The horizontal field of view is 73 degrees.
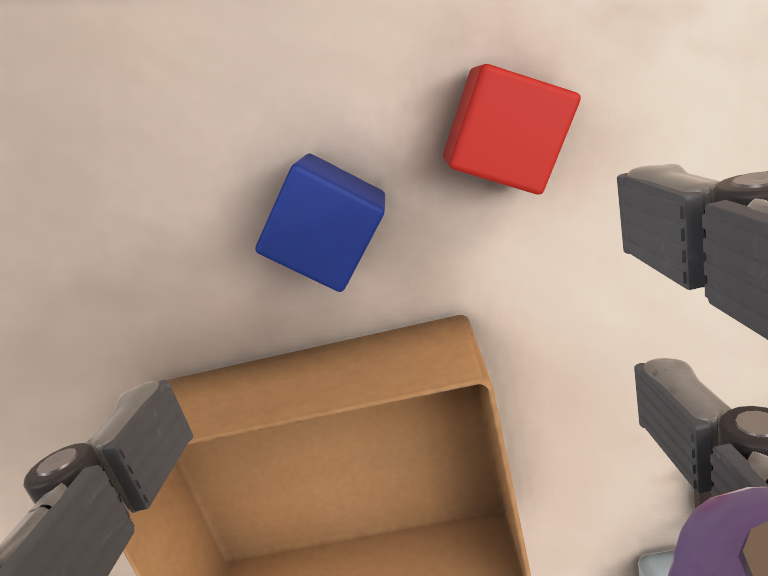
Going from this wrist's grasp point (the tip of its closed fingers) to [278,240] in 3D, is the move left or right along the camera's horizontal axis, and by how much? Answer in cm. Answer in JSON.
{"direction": "left", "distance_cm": 5.6}

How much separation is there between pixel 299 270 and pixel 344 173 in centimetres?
6.1

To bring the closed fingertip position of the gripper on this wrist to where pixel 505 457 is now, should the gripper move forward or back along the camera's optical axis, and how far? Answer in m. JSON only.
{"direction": "forward", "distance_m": 0.119}

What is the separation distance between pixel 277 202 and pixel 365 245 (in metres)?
0.047

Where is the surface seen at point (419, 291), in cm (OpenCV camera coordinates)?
(2.2, 0.2, 31.8)

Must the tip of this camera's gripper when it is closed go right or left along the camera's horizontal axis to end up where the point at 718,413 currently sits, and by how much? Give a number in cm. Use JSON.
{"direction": "right", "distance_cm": 7.3}

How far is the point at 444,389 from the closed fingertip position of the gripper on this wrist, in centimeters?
11.2

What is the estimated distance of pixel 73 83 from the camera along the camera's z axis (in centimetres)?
27.8

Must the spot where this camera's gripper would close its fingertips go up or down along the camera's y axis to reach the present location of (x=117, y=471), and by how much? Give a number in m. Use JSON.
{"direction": "down", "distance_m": 0.023}

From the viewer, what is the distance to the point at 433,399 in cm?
34.1

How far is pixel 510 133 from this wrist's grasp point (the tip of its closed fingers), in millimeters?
149

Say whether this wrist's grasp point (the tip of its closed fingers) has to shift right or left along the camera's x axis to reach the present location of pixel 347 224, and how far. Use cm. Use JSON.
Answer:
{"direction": "left", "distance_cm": 2.1}

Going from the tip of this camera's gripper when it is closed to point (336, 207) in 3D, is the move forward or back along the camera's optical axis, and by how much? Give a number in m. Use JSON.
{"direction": "forward", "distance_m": 0.104}

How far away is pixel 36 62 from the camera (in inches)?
10.79

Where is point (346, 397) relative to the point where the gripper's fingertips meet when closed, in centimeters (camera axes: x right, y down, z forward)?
(-2.2, 3.6, 11.8)

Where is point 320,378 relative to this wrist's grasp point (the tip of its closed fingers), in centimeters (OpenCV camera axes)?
(-3.9, 3.0, 14.3)

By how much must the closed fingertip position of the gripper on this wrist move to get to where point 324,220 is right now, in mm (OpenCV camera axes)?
(-32, -53, 106)

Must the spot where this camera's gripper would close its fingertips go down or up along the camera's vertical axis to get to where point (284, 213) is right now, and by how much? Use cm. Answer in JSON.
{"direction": "up", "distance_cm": 5.6}

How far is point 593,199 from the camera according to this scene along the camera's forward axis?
297mm

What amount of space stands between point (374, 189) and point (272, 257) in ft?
0.224
